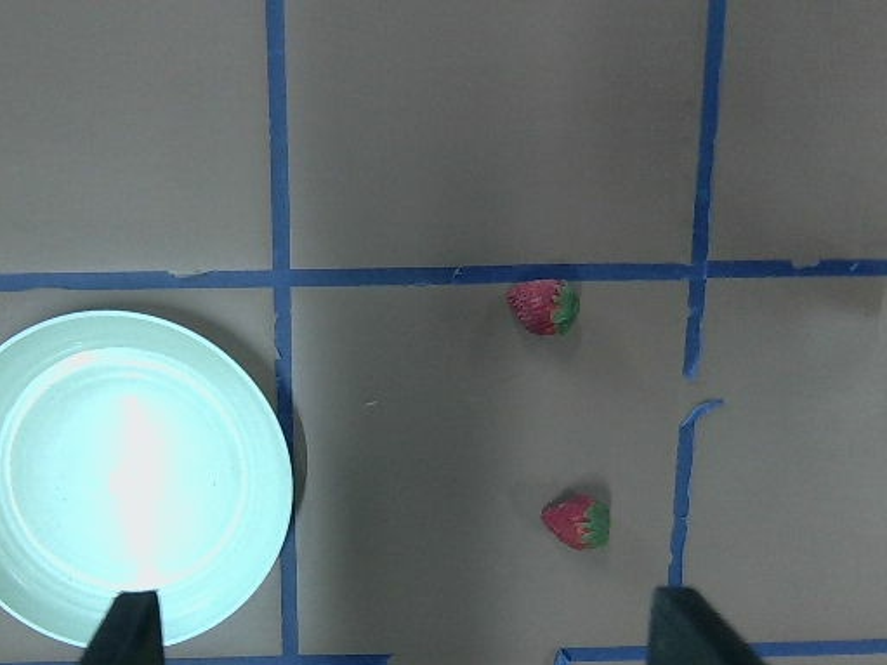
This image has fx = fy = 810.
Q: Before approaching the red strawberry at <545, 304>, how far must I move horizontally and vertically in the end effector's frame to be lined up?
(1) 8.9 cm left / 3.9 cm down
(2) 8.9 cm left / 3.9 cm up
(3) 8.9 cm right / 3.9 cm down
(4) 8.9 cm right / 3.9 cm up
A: (4) 8.9 cm right / 3.9 cm up
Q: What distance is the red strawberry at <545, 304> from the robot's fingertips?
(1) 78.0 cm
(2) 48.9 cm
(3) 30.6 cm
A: (3) 30.6 cm
